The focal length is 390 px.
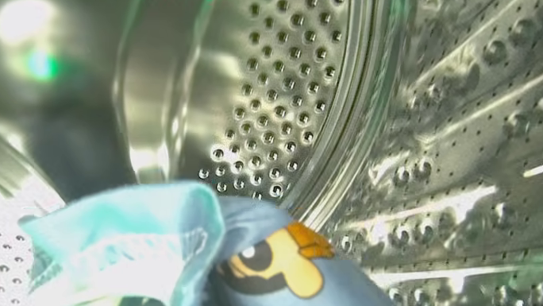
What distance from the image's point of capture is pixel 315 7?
0.30m

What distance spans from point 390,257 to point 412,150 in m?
0.07

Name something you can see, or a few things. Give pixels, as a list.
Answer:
- orange bear (274, 265)

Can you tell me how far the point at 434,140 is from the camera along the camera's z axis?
27.7 cm

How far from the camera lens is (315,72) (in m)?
0.32

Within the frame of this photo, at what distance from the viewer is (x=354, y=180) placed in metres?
0.33

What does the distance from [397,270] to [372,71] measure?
0.496 ft

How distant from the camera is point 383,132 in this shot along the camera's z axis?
319mm

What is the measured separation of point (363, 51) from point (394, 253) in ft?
0.50

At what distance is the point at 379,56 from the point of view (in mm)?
327

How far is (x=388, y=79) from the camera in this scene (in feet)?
1.04

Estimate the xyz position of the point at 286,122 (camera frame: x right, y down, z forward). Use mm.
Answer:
(11, -24, 318)

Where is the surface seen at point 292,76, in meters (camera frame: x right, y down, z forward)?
(0.015, -0.057, 0.311)

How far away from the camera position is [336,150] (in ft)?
1.10
